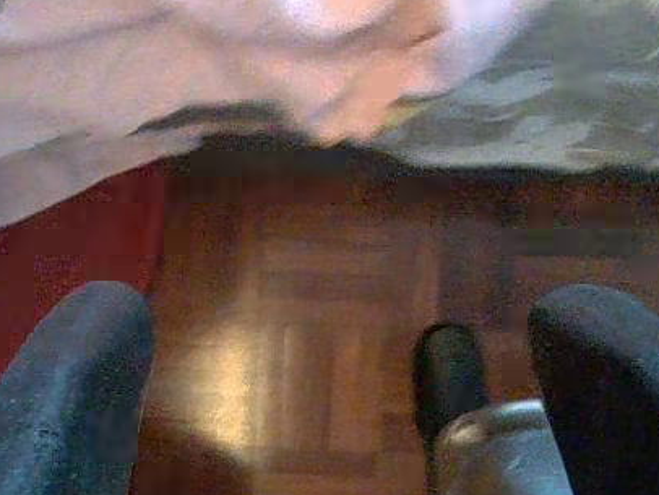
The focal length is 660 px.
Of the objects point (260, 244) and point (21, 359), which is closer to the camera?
point (21, 359)

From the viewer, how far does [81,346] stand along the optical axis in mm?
76

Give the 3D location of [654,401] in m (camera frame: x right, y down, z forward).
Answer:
(0.035, 0.017, 0.071)

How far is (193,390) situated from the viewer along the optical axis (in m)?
0.656

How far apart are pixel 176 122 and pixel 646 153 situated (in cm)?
31.6

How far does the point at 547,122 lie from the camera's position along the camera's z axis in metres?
0.403

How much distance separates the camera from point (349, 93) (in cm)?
26.4

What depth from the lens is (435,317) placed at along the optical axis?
65.6 centimetres

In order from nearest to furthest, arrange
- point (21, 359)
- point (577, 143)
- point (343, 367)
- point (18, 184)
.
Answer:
point (21, 359), point (18, 184), point (577, 143), point (343, 367)

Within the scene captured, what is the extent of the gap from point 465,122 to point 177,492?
480 millimetres

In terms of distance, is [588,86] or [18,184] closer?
[18,184]

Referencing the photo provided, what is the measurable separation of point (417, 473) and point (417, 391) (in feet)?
0.280

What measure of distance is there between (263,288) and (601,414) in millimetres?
585

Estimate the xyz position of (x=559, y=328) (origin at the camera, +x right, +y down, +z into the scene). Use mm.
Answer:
(33, 12, 95)

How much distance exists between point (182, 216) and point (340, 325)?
195 mm

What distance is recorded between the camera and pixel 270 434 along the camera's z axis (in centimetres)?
65.1

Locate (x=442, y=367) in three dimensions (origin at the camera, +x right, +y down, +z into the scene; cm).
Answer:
(10.4, 11.3, 61.2)

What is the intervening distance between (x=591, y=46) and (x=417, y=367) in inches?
15.51

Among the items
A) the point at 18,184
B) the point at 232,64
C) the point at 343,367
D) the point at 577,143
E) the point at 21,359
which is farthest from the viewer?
the point at 343,367

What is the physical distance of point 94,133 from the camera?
0.275 m

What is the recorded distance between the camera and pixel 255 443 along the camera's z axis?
651 millimetres

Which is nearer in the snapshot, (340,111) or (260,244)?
(340,111)

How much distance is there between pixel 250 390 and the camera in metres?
0.654
